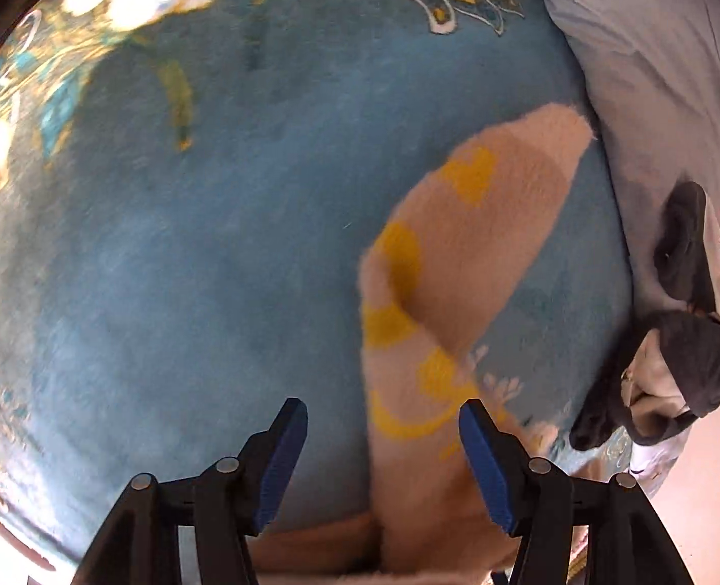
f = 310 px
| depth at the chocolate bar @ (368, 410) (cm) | No chocolate bar in view. |
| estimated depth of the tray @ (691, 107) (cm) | Tray not found. |
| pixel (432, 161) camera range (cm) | 14.8 |
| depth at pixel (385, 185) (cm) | 14.4 |
